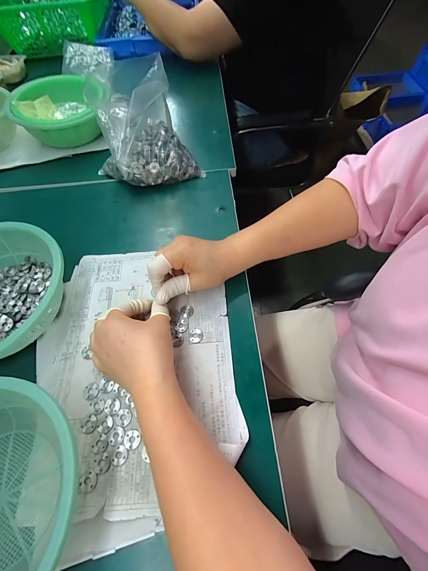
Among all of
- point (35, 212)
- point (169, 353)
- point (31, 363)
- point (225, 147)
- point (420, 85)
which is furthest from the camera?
point (420, 85)

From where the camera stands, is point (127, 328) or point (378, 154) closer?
point (127, 328)

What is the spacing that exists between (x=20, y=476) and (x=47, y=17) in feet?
3.192

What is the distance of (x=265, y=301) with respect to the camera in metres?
1.177

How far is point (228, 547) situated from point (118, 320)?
0.191 meters

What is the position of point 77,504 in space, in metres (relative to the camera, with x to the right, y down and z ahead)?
(-0.124, 0.199, 0.235)

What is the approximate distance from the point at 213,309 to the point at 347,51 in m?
1.165

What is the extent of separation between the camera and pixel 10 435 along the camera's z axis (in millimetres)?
264

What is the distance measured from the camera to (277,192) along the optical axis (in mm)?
1020

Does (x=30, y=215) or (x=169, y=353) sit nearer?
(x=169, y=353)

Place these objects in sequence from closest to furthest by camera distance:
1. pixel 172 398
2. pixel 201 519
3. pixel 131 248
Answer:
pixel 201 519, pixel 172 398, pixel 131 248

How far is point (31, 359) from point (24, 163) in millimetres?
403

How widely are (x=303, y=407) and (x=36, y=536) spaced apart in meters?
0.450

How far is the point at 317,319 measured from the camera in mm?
514

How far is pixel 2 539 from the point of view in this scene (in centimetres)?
22.5

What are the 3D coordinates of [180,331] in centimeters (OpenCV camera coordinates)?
(-4.1, 5.6, 31.3)

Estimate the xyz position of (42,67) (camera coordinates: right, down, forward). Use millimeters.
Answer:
(-485, -618, 730)

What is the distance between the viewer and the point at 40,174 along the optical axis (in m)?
0.477

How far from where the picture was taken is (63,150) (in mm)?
501

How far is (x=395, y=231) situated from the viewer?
0.301 m

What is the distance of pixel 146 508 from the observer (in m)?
0.233

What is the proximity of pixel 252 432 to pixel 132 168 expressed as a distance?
1.370ft

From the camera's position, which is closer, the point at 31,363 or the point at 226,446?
the point at 226,446
